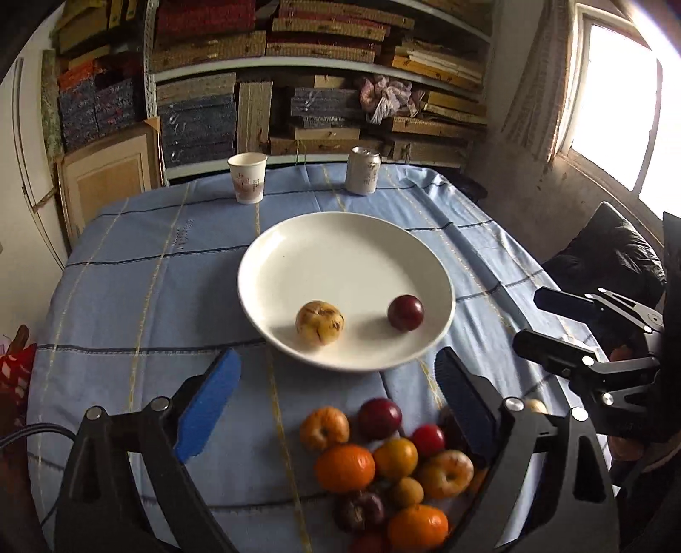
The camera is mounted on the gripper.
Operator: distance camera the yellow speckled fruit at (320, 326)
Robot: It's roughly 232 millimetres from the lens.
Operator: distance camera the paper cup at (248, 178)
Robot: It's roughly 414 millimetres from the lens.
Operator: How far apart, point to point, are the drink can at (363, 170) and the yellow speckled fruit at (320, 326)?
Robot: About 358 millimetres.
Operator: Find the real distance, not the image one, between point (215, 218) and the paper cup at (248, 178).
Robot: Looks like 91 millimetres.
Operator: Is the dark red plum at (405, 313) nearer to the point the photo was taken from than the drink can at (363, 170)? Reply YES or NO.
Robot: YES
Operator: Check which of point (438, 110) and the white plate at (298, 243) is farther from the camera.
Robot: Point (438, 110) is further away.
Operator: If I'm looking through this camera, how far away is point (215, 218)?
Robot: The depth is 413 millimetres.
